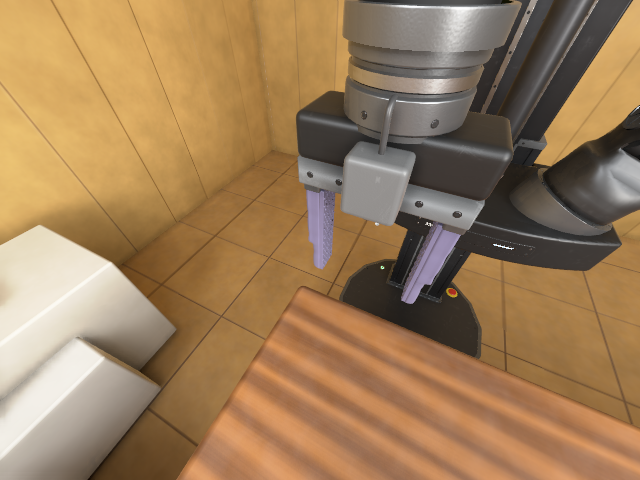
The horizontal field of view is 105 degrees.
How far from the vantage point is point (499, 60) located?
0.516 meters

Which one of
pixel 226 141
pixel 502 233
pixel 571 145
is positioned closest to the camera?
pixel 502 233

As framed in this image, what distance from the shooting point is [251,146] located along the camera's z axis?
7.477 ft

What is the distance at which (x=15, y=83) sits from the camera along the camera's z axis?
0.944 metres

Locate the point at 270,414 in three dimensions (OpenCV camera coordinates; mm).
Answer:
(-78, 276, 387)

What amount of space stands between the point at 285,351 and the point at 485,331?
1233 mm

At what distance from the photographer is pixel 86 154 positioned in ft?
3.959

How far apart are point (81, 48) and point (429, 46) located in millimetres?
1657

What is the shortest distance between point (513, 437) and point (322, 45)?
7.270 feet

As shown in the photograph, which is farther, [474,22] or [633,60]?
[633,60]

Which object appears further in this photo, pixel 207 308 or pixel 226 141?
pixel 226 141

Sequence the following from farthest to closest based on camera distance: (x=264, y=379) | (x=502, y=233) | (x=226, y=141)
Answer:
(x=226, y=141), (x=502, y=233), (x=264, y=379)

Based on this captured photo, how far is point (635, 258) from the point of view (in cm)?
158.6

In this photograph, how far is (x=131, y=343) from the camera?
40.38 inches

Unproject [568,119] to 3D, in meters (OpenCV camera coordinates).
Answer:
(1.479, -0.717, 1.459)

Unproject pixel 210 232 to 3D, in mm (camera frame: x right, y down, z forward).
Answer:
(-774, -53, 1733)

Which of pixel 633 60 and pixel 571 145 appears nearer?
pixel 633 60

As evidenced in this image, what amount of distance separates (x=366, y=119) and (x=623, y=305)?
2106mm

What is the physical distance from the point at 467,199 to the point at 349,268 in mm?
1410

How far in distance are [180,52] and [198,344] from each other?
65.21 inches

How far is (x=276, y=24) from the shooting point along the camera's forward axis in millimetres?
1807

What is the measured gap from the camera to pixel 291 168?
2336 mm

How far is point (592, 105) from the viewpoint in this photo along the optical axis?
1.379 metres
